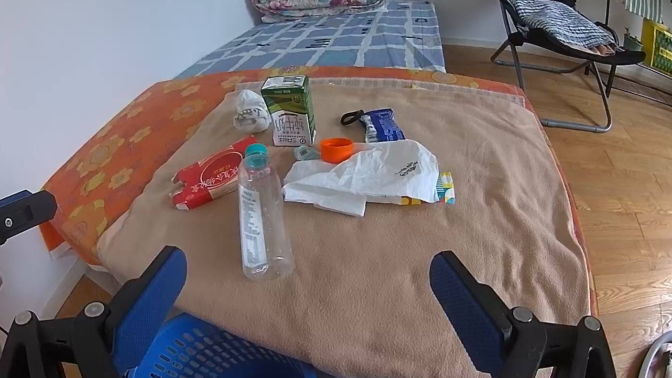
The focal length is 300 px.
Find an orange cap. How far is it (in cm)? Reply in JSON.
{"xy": [336, 148], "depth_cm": 39.3}
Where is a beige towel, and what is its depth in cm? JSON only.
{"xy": [357, 310], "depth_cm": 25.8}
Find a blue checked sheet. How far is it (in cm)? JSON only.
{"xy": [400, 37], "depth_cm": 94.5}
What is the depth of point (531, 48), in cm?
140.4
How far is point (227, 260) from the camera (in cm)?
32.8
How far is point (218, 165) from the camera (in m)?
0.423
